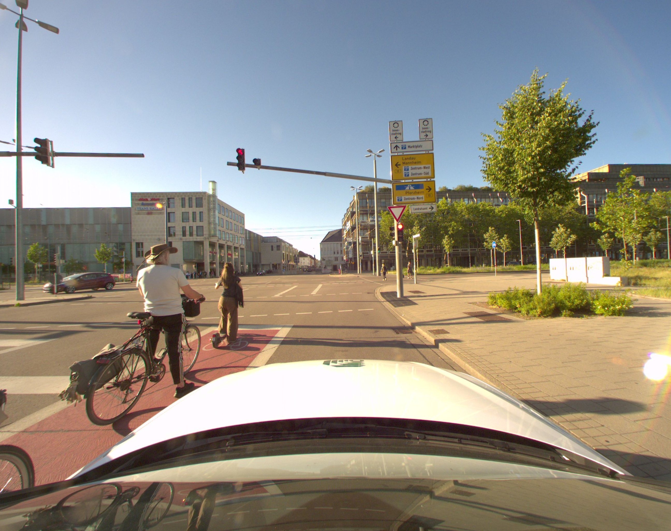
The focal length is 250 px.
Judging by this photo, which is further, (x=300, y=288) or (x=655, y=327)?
(x=300, y=288)

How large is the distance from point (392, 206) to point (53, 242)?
84262mm

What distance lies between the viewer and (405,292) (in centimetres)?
1297

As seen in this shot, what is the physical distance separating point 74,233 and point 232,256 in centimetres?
3490

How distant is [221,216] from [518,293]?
74755mm

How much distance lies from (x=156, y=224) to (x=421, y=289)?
6848 centimetres

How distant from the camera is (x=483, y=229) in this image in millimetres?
55722

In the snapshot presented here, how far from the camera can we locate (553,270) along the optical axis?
1618 cm

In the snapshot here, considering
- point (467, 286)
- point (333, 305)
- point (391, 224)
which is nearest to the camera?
point (333, 305)

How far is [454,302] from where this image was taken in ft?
29.3

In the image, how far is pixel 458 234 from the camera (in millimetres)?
55494

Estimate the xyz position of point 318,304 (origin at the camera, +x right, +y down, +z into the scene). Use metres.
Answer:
(-0.85, 1.56, 9.85)

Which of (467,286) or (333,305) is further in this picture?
(467,286)

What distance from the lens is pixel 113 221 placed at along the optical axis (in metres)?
60.3

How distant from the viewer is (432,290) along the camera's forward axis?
13121 mm

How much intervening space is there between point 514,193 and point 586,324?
12.8 feet

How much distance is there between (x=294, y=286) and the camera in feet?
63.1

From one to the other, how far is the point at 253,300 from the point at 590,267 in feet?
58.7

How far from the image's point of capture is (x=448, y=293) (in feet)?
37.7

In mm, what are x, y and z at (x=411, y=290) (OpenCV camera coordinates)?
(3942, 1431, 13910)

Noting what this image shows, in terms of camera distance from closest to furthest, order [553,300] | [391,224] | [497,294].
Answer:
[553,300] → [497,294] → [391,224]

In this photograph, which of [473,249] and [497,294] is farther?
[473,249]

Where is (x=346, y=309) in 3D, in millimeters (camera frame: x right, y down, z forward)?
(214, 1536, 8678)
